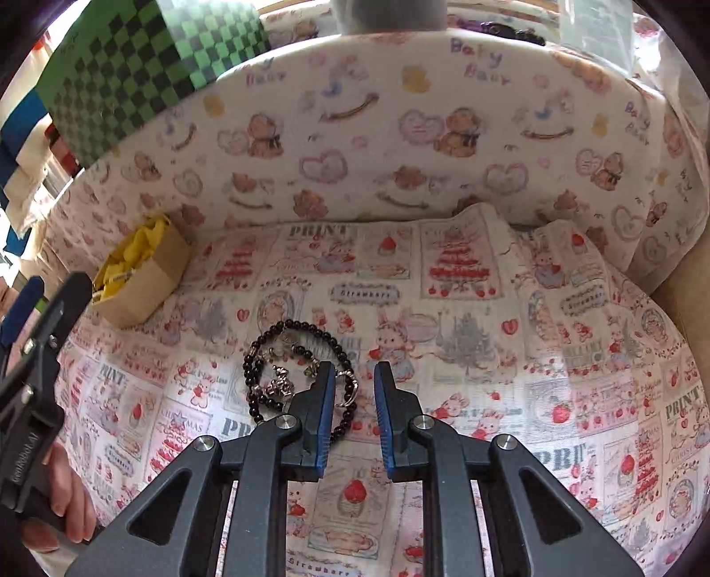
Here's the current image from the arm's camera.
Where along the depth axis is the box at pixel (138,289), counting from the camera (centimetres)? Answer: 18 cm
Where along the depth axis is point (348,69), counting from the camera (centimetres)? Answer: 12 cm
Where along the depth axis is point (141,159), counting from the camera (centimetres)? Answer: 17 cm
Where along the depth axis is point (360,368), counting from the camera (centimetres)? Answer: 15 cm
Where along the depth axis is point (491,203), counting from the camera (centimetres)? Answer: 18 cm
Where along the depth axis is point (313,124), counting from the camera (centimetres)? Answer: 15 cm
